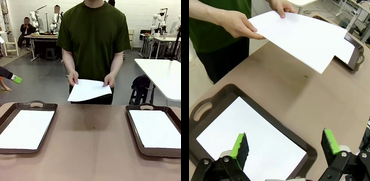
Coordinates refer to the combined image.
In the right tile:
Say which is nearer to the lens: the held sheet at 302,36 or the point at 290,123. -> It's the held sheet at 302,36.
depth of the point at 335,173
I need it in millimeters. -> 73 millimeters.
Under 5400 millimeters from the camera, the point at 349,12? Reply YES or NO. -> YES
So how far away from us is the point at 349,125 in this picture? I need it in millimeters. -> I'd estimate 498 millimeters.
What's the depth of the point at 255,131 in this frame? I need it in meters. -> That's 0.416 meters.
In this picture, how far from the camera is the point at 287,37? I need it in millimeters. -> The camera is 384 millimeters from the point at 287,37.
